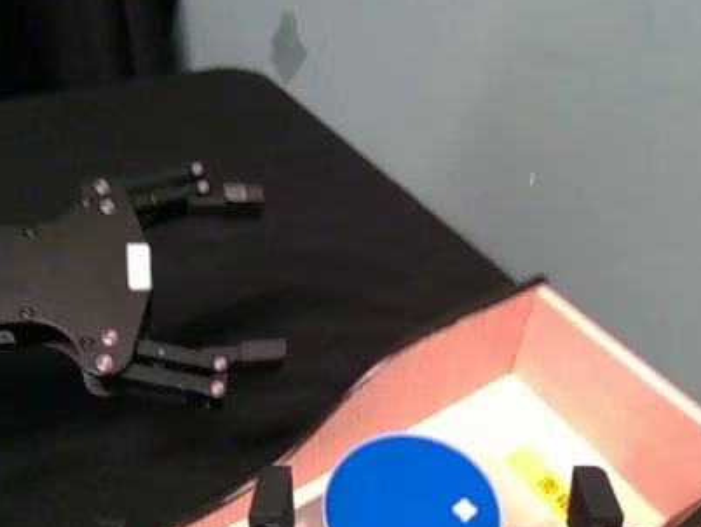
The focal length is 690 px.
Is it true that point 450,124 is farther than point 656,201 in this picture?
Yes

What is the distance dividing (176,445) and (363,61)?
37.3cm

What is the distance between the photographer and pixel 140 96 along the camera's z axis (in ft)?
2.286

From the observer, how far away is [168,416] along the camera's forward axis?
0.393 meters

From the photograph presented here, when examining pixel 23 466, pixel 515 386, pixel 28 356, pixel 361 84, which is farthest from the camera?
pixel 361 84

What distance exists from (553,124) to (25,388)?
0.360 meters

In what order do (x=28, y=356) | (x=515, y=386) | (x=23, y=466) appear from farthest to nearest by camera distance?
(x=28, y=356) → (x=23, y=466) → (x=515, y=386)

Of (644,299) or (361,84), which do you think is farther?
(361,84)

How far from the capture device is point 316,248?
0.528 metres

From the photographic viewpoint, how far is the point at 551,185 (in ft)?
1.516

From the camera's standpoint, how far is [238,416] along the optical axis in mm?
396

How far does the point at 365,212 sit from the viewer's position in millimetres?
573

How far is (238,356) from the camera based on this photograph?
27.3cm

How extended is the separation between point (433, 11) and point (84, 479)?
1.271 ft

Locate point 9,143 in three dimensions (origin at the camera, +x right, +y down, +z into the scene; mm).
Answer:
(-291, -103, 610)

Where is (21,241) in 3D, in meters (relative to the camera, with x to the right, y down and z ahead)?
(-0.128, -0.008, 0.277)

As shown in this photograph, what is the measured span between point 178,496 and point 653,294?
0.300 meters

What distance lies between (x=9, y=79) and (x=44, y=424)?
672mm

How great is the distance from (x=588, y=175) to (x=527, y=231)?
0.076m

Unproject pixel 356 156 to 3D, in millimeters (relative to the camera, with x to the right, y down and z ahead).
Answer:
(7, -99, 641)

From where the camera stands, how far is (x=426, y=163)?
57.4 centimetres

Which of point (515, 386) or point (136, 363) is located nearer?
point (136, 363)

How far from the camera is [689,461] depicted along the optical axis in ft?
0.803
